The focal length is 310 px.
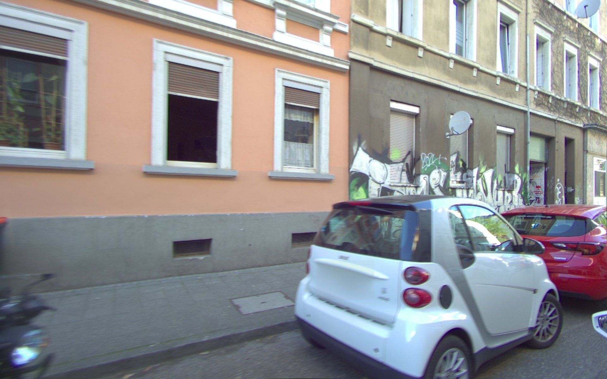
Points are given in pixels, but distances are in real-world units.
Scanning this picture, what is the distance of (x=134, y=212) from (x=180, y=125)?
6222 mm

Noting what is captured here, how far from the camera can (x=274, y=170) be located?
20.1 feet

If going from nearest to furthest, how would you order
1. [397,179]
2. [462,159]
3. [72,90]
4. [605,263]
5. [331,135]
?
[605,263] → [72,90] → [331,135] → [397,179] → [462,159]

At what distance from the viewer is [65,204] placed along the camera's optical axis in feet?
14.8

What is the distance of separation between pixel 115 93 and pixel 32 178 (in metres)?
1.63

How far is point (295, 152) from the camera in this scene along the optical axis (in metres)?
6.79

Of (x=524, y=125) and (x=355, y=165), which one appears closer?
(x=355, y=165)

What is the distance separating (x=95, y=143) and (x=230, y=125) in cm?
215

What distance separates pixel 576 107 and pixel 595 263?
13504 millimetres

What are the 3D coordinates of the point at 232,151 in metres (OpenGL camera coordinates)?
(-1.36, 0.73, -5.78)

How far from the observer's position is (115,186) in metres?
4.84

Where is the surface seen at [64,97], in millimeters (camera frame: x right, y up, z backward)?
(-3491, 1318, -4514)

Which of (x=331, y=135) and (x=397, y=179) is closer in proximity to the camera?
(x=331, y=135)

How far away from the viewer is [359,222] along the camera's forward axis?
9.15 feet

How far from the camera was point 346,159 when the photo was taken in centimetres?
717

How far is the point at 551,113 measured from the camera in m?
12.4

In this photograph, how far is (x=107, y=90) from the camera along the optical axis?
4.79m

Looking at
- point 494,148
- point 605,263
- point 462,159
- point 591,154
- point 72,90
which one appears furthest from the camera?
point 591,154

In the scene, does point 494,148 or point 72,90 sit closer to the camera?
point 72,90

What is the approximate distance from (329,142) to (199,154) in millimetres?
5803

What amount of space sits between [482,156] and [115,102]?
10.1m

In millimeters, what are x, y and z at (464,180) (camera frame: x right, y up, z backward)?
(5038, 337, -9871)

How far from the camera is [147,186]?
5054 millimetres
